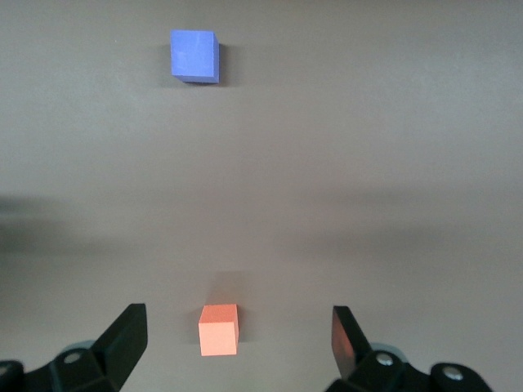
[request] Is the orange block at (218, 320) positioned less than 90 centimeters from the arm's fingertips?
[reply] Yes.
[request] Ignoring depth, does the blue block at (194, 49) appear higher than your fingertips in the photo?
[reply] Yes.
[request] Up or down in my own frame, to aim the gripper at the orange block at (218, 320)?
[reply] Down.
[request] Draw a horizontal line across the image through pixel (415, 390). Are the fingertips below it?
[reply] No.
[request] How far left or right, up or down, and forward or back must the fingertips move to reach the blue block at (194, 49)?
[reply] 8.1 centimeters left, then 23.1 centimeters up, then 30.0 centimeters forward.
